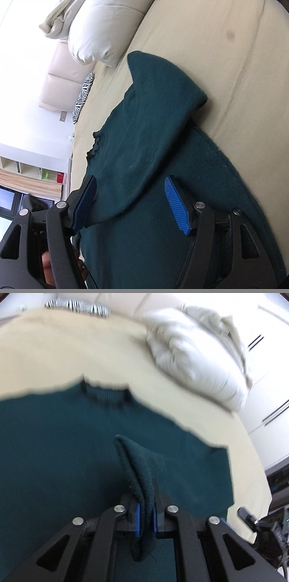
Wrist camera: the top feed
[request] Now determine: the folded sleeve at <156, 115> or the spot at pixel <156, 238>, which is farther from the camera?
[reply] The folded sleeve at <156, 115> is further away.
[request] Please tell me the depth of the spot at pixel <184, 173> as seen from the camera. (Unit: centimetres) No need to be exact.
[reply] 12 centimetres, roughly.
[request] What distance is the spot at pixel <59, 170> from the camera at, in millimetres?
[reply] I'd estimate 1989 millimetres.
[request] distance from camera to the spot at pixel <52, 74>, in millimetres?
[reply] Looks like 1224 millimetres.
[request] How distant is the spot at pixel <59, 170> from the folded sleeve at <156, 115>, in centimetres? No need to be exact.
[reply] Looks like 238 centimetres.
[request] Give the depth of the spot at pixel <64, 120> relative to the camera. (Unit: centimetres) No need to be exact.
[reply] Roughly 181 centimetres.
